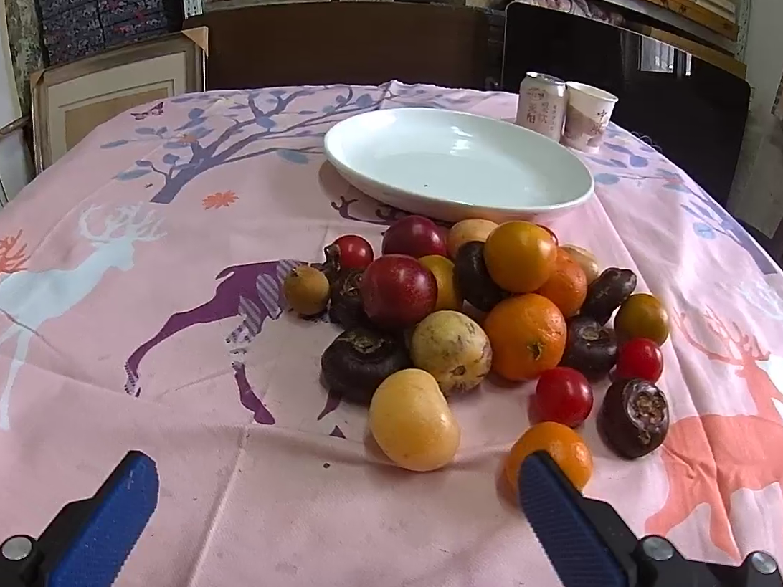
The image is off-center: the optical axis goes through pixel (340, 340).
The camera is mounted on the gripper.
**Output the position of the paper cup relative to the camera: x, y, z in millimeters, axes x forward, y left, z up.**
(440, -320, 291)

